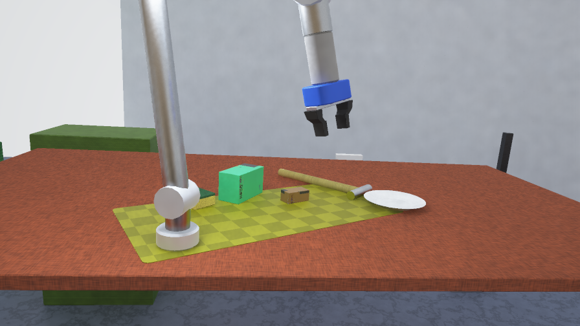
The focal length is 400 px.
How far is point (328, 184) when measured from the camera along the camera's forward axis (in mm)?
1223

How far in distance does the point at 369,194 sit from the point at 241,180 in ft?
1.242

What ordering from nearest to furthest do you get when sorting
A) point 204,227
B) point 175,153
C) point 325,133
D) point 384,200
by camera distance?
point 325,133, point 175,153, point 204,227, point 384,200

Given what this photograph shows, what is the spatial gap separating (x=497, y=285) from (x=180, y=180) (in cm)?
61.8

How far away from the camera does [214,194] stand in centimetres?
101.6

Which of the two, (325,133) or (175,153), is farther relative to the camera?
(175,153)

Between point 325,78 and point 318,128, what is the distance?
80mm

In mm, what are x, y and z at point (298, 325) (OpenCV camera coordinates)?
(43, 855, 2094)

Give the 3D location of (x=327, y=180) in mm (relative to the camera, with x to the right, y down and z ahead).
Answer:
(117, 55, 1231)

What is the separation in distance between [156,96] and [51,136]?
153.6 cm

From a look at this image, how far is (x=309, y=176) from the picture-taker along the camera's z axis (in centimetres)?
127.3

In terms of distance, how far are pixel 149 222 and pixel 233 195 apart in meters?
0.232

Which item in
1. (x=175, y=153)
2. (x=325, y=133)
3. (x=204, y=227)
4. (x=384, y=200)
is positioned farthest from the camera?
(x=384, y=200)

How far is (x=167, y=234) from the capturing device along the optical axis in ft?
2.440

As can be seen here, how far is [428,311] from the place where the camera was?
7.517 feet

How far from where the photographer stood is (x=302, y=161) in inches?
63.32

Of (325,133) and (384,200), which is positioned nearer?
(325,133)

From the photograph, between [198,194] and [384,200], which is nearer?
[198,194]

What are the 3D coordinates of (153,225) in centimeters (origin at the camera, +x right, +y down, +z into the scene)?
(-29.9, 13.7, 86.8)

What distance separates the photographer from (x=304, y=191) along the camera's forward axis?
42.83 inches

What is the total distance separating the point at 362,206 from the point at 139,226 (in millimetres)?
570

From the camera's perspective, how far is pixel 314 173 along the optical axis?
1419mm

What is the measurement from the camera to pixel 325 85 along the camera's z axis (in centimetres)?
61.8
